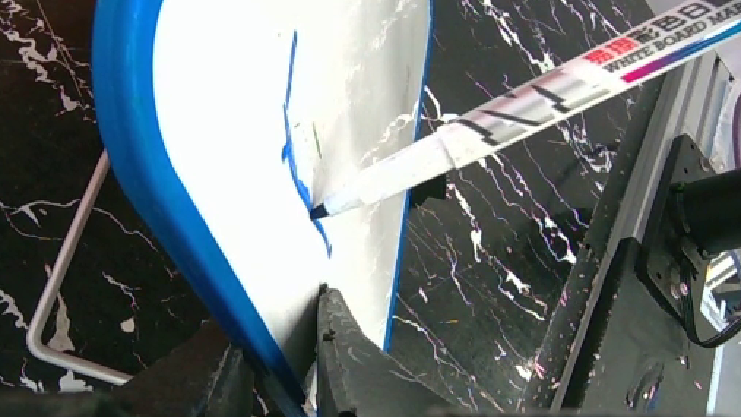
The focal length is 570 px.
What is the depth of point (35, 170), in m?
0.224
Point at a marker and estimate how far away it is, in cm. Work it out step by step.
Position in the image: (578, 72)
Edges: (528, 82), (550, 126)
Apparent size = sqrt((550 - 528)^2 + (126 - 82)^2) = 49 px
Actual size: about 1.0 cm
Distance from the camera = focal length * actual size / apparent size = 570 * 1.0 / 49 = 11.6 cm
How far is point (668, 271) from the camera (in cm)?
44.3
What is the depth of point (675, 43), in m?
0.108
